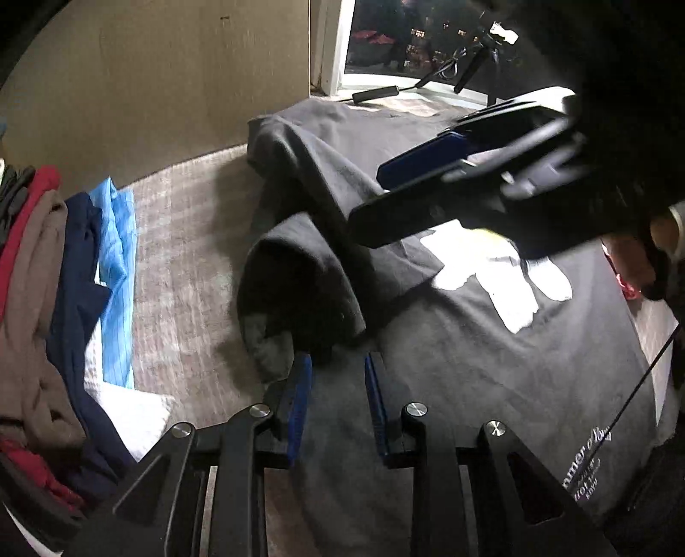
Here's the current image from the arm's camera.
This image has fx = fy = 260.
Prompt: Which is the closer of the two, the point at (319, 495) or the point at (151, 226)?
(A) the point at (319, 495) (B) the point at (151, 226)
Response: (A)

Prompt: Is distance camera to the point at (283, 438) smaller than 4.4 centimeters?
(A) No (B) Yes
Response: (A)

Prompt: What's the camera depth reading for the point at (485, 146)?
(A) 26.7 centimeters (B) 6.9 centimeters (C) 10.9 centimeters (D) 17.0 centimeters
Response: (C)

Prompt: depth check: the point at (264, 330) vs the point at (243, 247), which is farther
(A) the point at (243, 247) (B) the point at (264, 330)
Response: (A)

Prompt: How far away from the viewer does the point at (397, 284) sit?
(A) 9.7 centimeters (B) 16.5 centimeters
Response: (B)

Prompt: Estimate, in the real 3D scene, the distance from the point at (485, 146) to the point at (397, 284).
(A) 10.0 centimeters (B) 5.1 centimeters (C) 2.6 centimeters (D) 19.6 centimeters
Response: (A)

